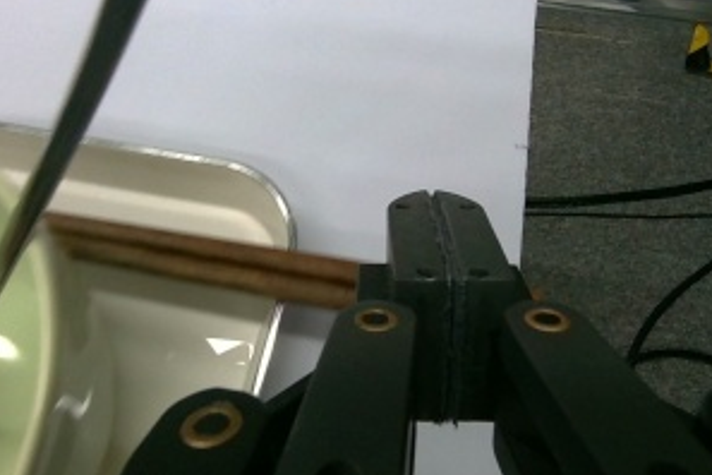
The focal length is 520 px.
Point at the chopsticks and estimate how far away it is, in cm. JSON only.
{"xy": [200, 260], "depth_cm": 14.6}
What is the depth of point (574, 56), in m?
1.016
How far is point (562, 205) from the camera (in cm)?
87.4
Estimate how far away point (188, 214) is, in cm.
16.8
